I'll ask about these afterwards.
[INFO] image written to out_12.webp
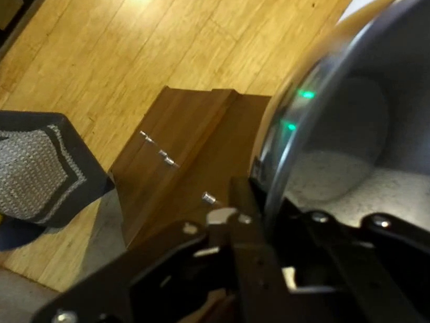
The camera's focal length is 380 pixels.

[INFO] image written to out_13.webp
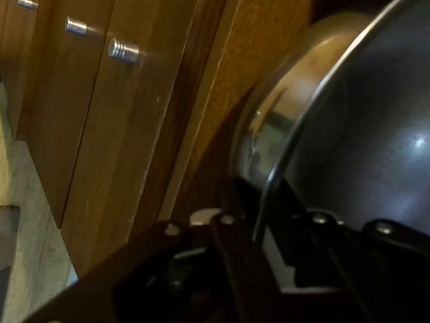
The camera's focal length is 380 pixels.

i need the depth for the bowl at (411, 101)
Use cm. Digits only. 23
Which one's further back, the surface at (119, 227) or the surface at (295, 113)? surface at (119, 227)
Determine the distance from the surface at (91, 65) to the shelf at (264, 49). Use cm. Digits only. 17
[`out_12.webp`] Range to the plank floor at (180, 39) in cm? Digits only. 145
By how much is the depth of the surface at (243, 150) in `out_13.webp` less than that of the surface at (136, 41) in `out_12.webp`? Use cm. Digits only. 124
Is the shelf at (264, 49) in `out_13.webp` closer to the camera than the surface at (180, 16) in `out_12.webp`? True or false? true
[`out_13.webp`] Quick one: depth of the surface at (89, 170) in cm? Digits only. 29
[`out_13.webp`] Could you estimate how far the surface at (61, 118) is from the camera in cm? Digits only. 37
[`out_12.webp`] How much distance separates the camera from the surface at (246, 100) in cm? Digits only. 67
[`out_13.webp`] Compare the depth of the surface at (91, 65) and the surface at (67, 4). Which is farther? surface at (67, 4)
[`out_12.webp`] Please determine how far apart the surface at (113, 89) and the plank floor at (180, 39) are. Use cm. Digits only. 32
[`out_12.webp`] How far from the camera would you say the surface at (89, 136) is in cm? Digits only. 141
